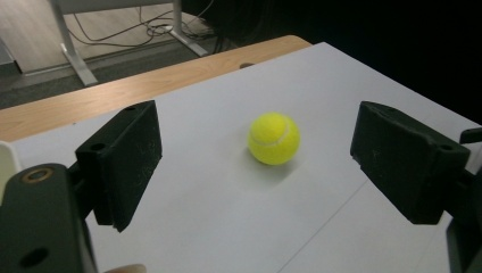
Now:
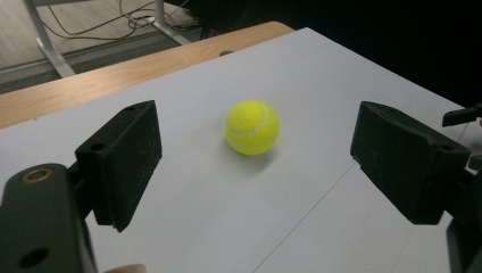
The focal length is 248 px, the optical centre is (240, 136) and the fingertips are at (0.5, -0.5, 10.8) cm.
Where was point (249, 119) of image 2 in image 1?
[273, 131]
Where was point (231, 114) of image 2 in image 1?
[255, 125]
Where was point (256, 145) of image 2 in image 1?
[278, 155]
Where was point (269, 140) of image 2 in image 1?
[291, 151]
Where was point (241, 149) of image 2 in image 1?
[263, 159]
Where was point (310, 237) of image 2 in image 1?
[328, 245]
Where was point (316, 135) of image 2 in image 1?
[334, 148]
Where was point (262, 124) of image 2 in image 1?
[284, 136]
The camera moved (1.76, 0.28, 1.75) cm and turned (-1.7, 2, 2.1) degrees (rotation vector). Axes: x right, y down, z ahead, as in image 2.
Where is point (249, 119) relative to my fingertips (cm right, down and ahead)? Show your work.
Same point in image 1: (273, 131)
Lens distortion: small
Corrected for the turn = (273, 131) rotated by (1.7, -2, -2.1) degrees = (264, 123)
Disparity in x = 264 - 249 = 15 px
Pixels from centre = 264 - 240 = 24 px
Depth = (focal length * move right - pixels from centre * move ahead) / disparity = (248 * 1.76 - 24 * 1.75) / 15 = (436.48 - 42) / 15 = 394.48 / 15 = 26.3 cm
Right of the camera = (x - centre x) * depth / focal length = (249 - 240) * 26.3 / 248 = 1.0 cm
Down from the camera = (y - centre y) * depth / focal length = (119 - 136) * 26.3 / 248 = -1.8 cm
Offset = (right, down, depth) - fingertips = (1.0, -1.8, 26.3) - (0.5, -0.5, 10.8) = (0.5, -1.3, 15.5) cm
Would closing now pinch that exact spot? no
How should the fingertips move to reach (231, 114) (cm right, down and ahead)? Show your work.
Same point in image 1: (255, 125)
Lens distortion: small
Corrected for the turn = (255, 125) rotated by (1.7, -2, -2.1) degrees = (246, 117)
Disparity in x = 246 - 231 = 15 px
Pixels from centre = 246 - 240 = 6 px
Depth = (focal length * move right - pixels from centre * move ahead) / disparity = (248 * 1.76 - 6 * 1.75) / 15 = (436.48 - 10.5) / 15 = 425.98 / 15 = 28.4 cm
Right of the camera = (x - centre x) * depth / focal length = (231 - 240) * 28.4 / 248 = -1.0 cm
Down from the camera = (y - centre y) * depth / focal length = (114 - 136) * 28.4 / 248 = -2.5 cm
Offset = (right, down, depth) - fingertips = (-1.0, -2.5, 28.4) - (0.5, -0.5, 10.8) = (-1.5, -2.0, 17.6) cm
Would closing now pinch that exact spot? no
